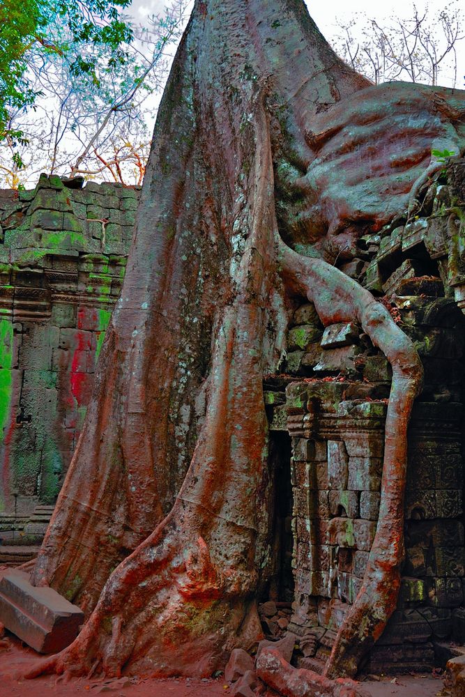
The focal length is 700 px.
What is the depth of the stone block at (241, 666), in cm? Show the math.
Endpoints: (235, 648), (235, 682)
Real span ≈ 19.7 cm
Apparent span = 682 − 648 = 34 px
Depth = focal length × real span ÷ apparent span = 700 × 19.7 ÷ 34 = 405.6 cm
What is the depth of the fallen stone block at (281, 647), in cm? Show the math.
Endpoints: (257, 648), (294, 648)
Real span ≈ 21.5 cm
Apparent span = 294 − 257 = 37 px
Depth = focal length × real span ÷ apparent span = 700 × 21.5 ÷ 37 = 406.8 cm
